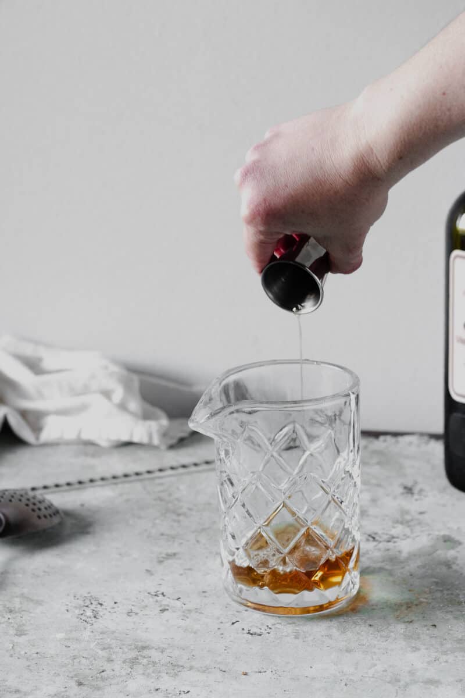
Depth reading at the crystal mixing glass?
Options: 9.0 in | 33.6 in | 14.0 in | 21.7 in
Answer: 33.6 in
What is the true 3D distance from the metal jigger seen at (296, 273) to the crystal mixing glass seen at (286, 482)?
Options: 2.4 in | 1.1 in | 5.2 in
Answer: 5.2 in
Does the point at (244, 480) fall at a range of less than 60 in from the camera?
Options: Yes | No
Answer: Yes
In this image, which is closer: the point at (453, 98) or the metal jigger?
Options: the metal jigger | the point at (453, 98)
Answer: the point at (453, 98)
